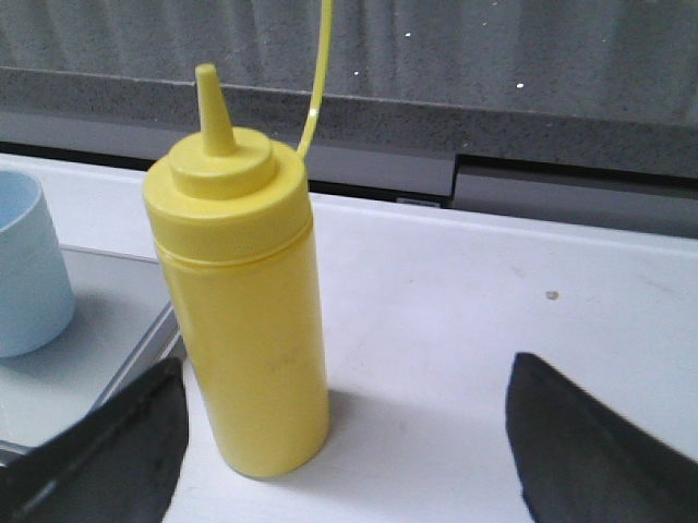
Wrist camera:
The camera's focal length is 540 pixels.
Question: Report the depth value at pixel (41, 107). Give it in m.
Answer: Looks like 0.519 m.

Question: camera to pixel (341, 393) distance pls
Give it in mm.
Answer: The depth is 319 mm.

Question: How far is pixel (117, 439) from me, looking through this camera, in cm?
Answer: It's 8.2 cm away.

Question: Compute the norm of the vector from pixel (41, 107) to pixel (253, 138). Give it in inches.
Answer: Roughly 16.5 in.

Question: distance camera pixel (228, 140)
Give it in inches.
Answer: It's roughly 7.4 in from the lens.

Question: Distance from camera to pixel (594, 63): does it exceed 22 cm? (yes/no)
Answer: yes

